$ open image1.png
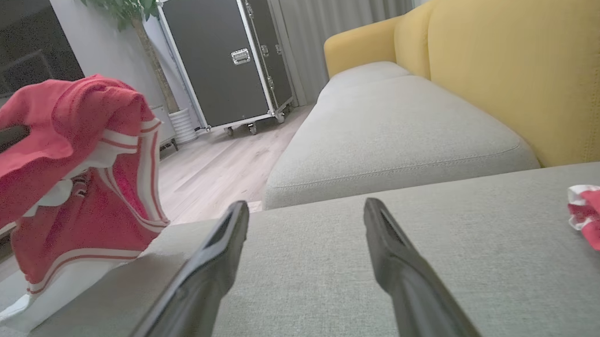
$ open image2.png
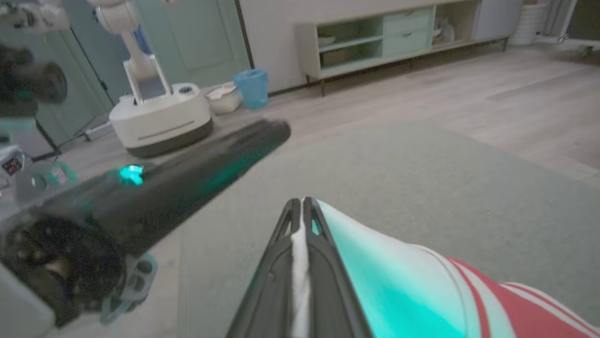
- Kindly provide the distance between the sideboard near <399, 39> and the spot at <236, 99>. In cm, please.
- 134.1 cm
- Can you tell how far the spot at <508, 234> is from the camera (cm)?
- 20.9 cm
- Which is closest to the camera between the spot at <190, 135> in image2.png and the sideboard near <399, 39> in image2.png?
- the spot at <190, 135> in image2.png
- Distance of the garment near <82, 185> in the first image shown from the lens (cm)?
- 28.0 cm
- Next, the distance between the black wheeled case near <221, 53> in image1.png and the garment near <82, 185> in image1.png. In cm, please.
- 253.5 cm
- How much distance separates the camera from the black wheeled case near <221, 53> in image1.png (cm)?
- 255.2 cm
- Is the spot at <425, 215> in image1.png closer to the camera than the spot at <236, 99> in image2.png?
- yes
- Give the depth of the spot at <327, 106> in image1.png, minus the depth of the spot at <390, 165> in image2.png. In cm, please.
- 81.4 cm
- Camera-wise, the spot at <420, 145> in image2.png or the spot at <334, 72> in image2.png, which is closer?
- the spot at <420, 145> in image2.png
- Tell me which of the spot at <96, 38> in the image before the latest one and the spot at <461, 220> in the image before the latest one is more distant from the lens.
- the spot at <96, 38> in the image before the latest one
